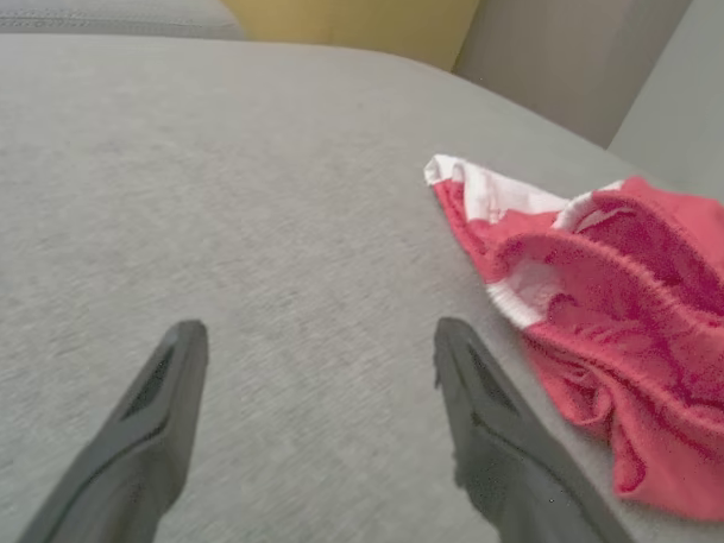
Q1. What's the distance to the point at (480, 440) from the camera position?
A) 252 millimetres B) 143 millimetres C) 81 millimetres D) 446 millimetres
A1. C) 81 millimetres

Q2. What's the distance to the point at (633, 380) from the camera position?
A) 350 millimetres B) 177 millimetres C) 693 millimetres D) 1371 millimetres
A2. B) 177 millimetres

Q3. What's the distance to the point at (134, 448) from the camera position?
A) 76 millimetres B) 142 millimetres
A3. A) 76 millimetres

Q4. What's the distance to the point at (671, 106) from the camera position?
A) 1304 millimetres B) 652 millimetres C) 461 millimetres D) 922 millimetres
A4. D) 922 millimetres

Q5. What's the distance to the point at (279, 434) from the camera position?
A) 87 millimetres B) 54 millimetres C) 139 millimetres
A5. C) 139 millimetres

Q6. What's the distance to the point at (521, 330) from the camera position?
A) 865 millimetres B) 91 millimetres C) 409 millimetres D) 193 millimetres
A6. D) 193 millimetres

